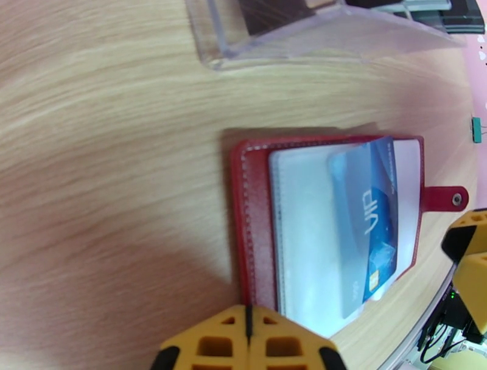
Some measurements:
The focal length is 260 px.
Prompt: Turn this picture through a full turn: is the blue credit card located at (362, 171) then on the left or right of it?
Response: right

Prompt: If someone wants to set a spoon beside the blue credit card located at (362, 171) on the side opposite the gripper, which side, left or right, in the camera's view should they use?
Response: right

